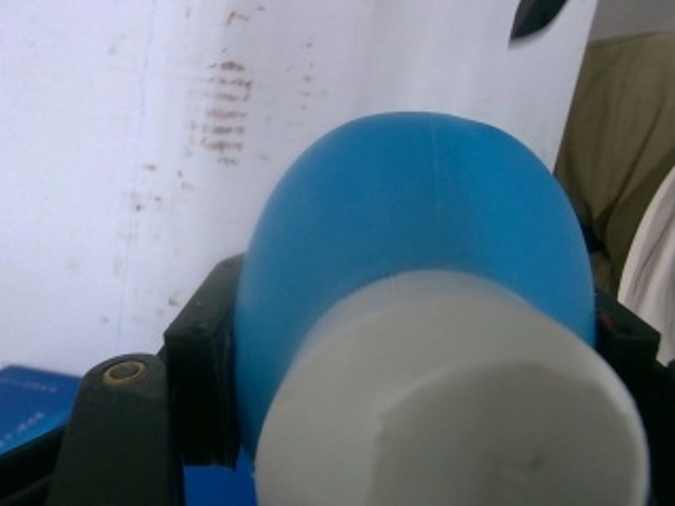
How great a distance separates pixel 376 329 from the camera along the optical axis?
0.189 feet

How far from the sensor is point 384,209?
0.257ft

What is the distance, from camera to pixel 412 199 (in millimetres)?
79

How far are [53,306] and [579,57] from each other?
0.433m

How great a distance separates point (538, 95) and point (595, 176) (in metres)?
0.159

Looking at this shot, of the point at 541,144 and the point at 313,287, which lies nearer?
the point at 313,287

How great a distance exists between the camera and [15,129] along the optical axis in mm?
343

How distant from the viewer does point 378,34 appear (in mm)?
317

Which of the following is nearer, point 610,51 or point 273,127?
point 273,127

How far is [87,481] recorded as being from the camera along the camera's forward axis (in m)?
0.053

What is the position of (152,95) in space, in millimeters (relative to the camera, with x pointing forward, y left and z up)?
(333, 134, 114)

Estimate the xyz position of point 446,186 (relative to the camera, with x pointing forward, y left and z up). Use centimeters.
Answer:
(8.0, -1.9, 1.2)

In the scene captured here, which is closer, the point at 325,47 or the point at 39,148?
the point at 325,47

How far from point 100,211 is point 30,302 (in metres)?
0.096

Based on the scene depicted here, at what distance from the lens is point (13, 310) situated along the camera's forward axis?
1.202ft

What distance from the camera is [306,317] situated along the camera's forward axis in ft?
0.242

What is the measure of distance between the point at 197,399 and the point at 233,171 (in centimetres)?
27.9

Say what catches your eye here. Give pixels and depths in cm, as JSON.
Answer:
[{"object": "white cap", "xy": [450, 401], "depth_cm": 5.1}]
